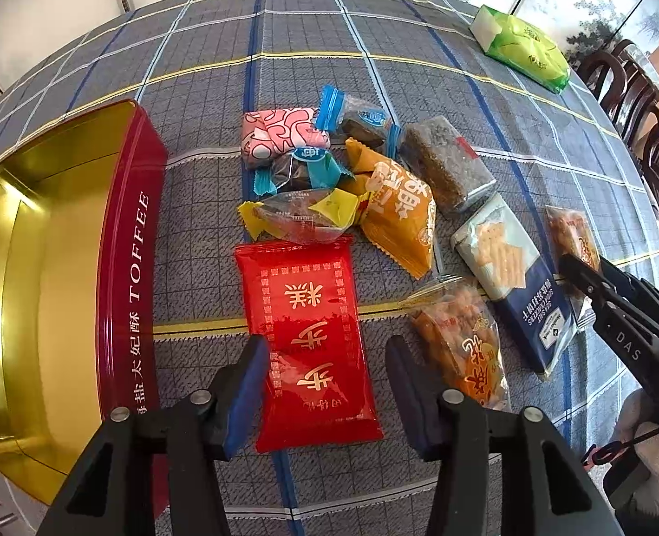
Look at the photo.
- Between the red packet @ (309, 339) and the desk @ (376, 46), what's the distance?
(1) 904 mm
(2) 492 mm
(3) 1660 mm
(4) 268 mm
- (4)
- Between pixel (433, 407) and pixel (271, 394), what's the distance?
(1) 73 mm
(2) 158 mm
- (1)
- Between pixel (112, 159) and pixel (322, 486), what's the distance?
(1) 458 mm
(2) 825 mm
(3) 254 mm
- (3)
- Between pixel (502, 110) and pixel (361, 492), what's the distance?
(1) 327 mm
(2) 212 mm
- (1)
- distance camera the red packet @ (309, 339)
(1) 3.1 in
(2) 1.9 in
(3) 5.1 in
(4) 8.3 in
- (3)
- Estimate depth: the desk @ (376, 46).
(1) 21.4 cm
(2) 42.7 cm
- (1)
